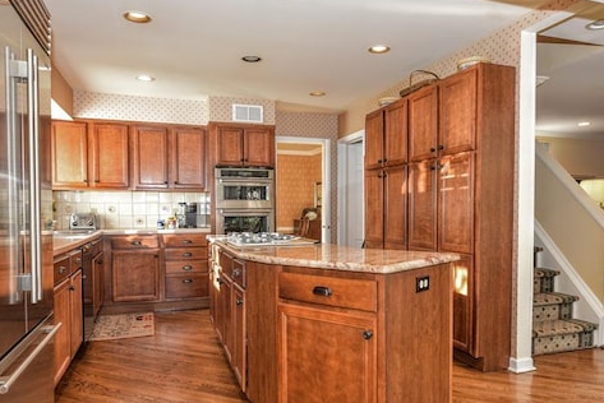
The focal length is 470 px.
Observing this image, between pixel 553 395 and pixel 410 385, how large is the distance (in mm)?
1338

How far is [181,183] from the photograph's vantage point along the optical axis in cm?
584

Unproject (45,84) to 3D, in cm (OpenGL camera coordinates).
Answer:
(-123, 56, -238)

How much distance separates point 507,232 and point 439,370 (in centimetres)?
147

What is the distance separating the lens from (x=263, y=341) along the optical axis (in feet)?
7.89

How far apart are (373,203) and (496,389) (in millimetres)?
2170

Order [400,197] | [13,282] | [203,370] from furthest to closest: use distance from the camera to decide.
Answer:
[400,197], [203,370], [13,282]

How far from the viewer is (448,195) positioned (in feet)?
11.4

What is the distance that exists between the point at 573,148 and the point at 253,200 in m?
6.08

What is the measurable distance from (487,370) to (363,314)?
176cm

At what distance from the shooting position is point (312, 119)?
6.64 metres

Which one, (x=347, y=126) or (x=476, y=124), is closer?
(x=476, y=124)

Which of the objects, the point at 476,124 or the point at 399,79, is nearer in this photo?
the point at 476,124

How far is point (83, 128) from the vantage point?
5.59 m

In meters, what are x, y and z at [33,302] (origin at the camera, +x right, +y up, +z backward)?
(-1.11, -0.42, -2.01)

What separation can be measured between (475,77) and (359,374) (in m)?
2.23

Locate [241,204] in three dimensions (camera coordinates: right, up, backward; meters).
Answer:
(-0.71, -0.04, -5.73)

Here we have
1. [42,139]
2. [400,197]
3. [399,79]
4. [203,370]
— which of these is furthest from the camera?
[399,79]

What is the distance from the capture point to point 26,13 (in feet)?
6.84

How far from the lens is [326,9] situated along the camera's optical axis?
128 inches

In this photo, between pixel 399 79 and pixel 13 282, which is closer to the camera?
pixel 13 282

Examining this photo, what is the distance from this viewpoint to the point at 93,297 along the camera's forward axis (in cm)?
434

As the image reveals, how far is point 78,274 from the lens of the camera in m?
3.51
